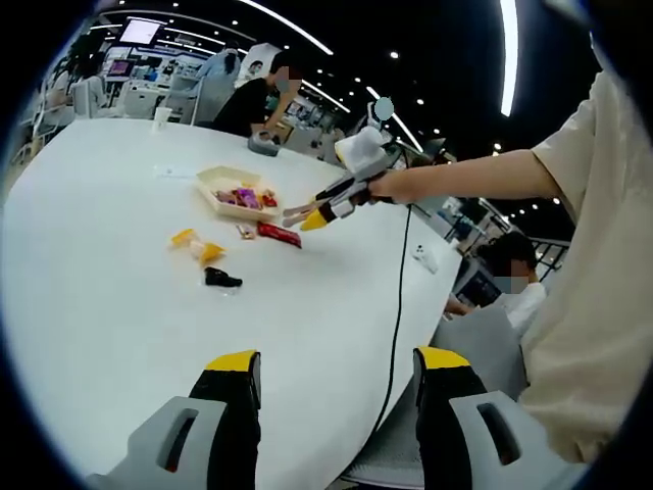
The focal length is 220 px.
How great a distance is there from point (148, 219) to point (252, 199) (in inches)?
8.13

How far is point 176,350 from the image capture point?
152 mm

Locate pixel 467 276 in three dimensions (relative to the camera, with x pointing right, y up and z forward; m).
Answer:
(1.945, -0.359, 2.673)

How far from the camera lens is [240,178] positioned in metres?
0.49

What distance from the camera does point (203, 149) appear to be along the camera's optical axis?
1.856 ft

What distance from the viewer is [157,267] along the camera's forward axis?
0.20m

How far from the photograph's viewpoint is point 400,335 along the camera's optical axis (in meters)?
0.36

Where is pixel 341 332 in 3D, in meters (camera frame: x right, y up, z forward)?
(0.012, -0.117, 0.297)

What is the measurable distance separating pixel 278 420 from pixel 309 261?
28.1cm

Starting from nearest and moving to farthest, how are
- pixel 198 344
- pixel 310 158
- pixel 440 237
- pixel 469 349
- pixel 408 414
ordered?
pixel 198 344
pixel 408 414
pixel 469 349
pixel 310 158
pixel 440 237

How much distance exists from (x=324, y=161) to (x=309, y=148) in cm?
348.0

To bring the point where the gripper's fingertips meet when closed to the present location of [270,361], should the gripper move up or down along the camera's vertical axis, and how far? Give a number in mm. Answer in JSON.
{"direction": "down", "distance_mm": 69}

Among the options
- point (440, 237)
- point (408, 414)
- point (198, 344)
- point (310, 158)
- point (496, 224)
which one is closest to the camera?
point (198, 344)

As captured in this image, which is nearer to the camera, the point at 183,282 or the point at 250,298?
the point at 183,282

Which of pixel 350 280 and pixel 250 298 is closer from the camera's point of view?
pixel 250 298

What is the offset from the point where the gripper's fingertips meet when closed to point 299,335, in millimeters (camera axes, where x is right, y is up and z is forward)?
(-39, -56, 132)

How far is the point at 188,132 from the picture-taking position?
2.069ft

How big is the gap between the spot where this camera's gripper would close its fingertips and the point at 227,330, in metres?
0.14

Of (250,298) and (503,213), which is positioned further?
(503,213)

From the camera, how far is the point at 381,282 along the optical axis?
482 millimetres

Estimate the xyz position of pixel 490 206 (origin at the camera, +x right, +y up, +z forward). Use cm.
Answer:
(396.7, 112.0, 432.1)

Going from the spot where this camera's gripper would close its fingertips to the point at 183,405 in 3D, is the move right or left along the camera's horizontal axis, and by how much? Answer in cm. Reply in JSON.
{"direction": "left", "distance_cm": 5.0}

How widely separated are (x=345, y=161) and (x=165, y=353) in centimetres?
34.8

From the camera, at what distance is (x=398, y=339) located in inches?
13.72

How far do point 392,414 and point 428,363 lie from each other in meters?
0.23

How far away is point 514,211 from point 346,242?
5.91 metres

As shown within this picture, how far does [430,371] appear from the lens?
0.254 ft
